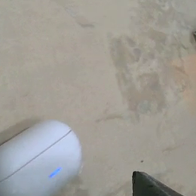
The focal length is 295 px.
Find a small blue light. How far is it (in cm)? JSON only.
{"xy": [54, 172], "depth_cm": 16.8}
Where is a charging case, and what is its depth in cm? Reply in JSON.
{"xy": [32, 166], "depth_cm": 15.9}
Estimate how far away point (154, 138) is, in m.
0.284
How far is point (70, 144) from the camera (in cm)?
17.8
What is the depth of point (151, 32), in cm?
31.3
